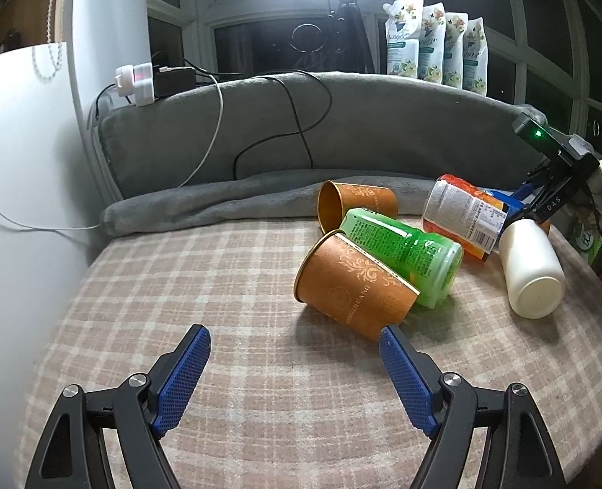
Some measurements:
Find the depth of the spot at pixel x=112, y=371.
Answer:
About 6.3 inches.
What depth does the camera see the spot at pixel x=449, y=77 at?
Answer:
About 16.1 inches.
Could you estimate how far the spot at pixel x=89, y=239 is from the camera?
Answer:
About 13.3 inches.
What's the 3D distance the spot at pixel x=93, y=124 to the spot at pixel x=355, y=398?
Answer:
About 20.6 inches.
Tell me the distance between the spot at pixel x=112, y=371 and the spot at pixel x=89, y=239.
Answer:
About 11.7 inches.
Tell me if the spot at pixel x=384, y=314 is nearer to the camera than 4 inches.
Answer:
No.
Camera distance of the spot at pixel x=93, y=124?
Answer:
About 11.7 inches.
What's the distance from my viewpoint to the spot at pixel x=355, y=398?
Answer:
About 6.0 inches.
